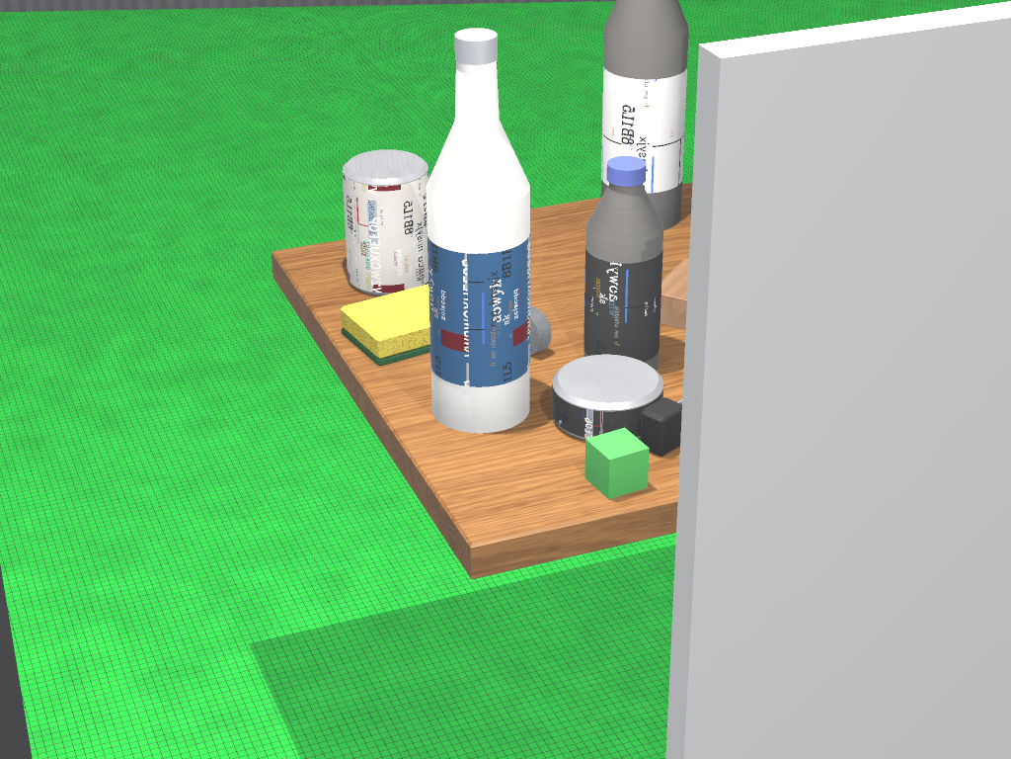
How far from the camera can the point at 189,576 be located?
7.583ft

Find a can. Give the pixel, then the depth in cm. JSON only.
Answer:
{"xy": [386, 220], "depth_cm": 158.3}

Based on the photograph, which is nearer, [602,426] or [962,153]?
[962,153]

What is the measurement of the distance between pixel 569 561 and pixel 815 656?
1381mm

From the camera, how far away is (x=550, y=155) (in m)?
3.522

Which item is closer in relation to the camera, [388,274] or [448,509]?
[448,509]

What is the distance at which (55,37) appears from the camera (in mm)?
4153

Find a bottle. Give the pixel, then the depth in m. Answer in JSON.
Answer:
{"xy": [479, 257], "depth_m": 1.343}

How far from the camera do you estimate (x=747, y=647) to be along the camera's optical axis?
0.938 m

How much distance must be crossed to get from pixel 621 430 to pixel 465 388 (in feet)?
0.416

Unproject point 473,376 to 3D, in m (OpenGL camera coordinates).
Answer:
(-0.024, 0.003, -1.391)

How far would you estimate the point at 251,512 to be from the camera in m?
2.439

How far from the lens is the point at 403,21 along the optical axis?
4.239m

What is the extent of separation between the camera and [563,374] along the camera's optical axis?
1423 mm

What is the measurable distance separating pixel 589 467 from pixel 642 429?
61mm

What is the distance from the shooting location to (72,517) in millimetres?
2431

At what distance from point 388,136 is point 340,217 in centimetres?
39.2

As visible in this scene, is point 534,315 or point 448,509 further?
point 534,315

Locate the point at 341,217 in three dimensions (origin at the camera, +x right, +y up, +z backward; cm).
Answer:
(-28.9, 28.4, -327.2)
